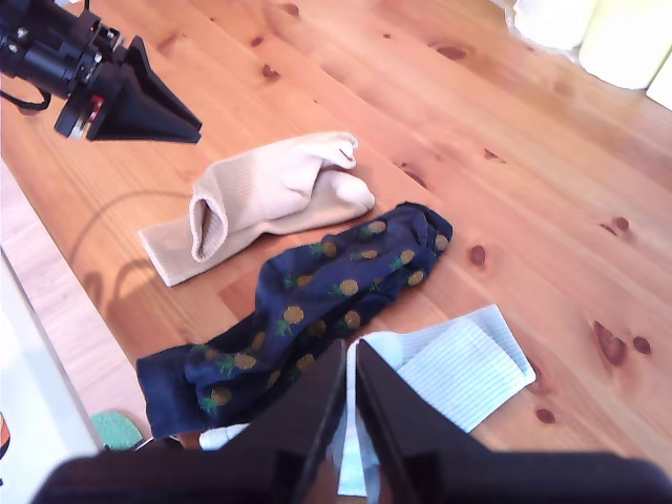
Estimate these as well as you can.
The real-world distance between the dark navy spotted socks at pixel (314, 306) and the light blue socks at pixel (450, 368) is approximately 0.11 metres.
The real-world distance between pixel (64, 120) and pixel (301, 469) is approximately 0.32 metres.
The real-world distance between pixel (89, 133) and pixel (188, 166) is approximately 0.16 metres.
The real-world distance between pixel (332, 214) and pixel (655, 279) is approximately 0.30 metres.
Looking through the camera, the light blue socks at pixel (450, 368) is about 0.36 metres away.
The front-to-back separation from pixel (89, 133) back to pixel (188, 166) is 0.16 metres.
As for pixel (301, 469) and the dark navy spotted socks at pixel (314, 306), the farther away is the dark navy spotted socks at pixel (314, 306).
